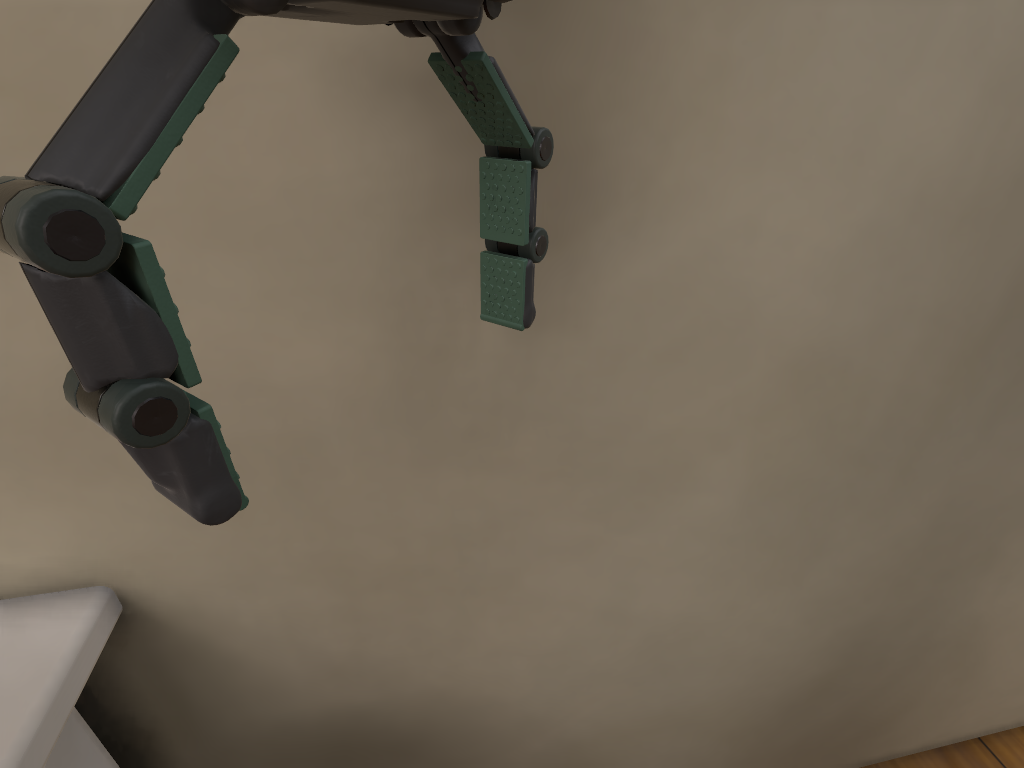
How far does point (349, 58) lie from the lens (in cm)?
31.1

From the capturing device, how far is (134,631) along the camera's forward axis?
0.501m

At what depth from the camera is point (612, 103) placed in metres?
0.352

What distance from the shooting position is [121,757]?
0.590 meters

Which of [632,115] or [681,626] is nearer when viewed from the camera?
[632,115]

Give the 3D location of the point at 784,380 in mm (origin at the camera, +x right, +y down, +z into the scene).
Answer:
(263, -3, 506)

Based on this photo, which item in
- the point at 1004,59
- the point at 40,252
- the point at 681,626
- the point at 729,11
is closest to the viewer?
the point at 40,252

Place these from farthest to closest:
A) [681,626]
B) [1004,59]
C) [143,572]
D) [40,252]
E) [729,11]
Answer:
1. [681,626]
2. [143,572]
3. [1004,59]
4. [729,11]
5. [40,252]

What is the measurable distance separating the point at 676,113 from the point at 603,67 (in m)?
0.062

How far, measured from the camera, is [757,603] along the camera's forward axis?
69.2 centimetres

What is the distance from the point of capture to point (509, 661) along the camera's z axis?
0.646 metres

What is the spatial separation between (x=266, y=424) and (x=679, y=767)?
924 mm

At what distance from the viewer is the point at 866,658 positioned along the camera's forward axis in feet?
2.736

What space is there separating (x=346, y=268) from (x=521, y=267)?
18.8 centimetres

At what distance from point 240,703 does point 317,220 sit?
54.8cm

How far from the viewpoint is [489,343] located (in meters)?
0.423

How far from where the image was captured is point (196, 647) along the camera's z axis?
0.528 m

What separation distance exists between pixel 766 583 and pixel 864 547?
13.6 cm

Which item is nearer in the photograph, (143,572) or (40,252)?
(40,252)

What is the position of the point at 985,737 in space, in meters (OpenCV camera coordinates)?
(1.013, 0.757, 1.122)

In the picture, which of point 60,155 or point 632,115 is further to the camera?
point 632,115

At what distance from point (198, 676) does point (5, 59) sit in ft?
1.814

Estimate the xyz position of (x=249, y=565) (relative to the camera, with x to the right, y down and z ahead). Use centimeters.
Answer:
(-24.4, 16.9, 48.8)
